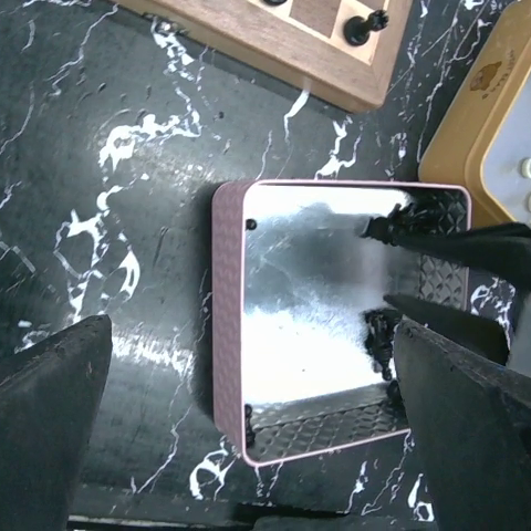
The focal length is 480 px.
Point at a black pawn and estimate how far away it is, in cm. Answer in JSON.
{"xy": [358, 27], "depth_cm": 29.1}
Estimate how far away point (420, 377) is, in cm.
12.4
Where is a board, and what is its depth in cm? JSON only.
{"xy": [284, 38], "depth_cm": 28.3}
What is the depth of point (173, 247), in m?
0.298
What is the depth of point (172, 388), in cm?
31.1
